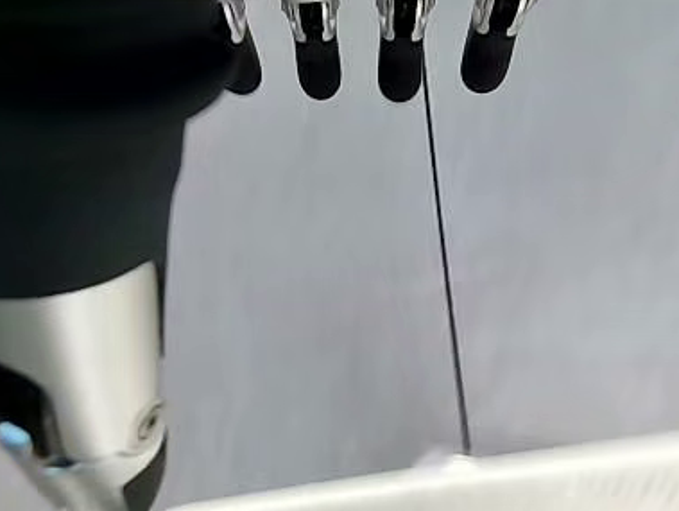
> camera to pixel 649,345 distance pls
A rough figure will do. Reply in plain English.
It's about 50 centimeters away.
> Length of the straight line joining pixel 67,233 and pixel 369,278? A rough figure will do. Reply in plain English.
It comes to 47 centimeters.
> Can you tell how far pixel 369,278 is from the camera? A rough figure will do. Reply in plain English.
I'd say 53 centimeters.
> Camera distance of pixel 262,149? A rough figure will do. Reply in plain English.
Close to 54 centimeters.
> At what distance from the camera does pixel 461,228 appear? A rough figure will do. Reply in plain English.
54 centimeters, roughly.
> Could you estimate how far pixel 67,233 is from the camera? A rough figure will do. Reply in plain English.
That's 6 centimeters.
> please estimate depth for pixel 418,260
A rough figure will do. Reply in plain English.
The camera is 53 centimeters from pixel 418,260.
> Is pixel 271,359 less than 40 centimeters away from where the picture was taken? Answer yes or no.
No
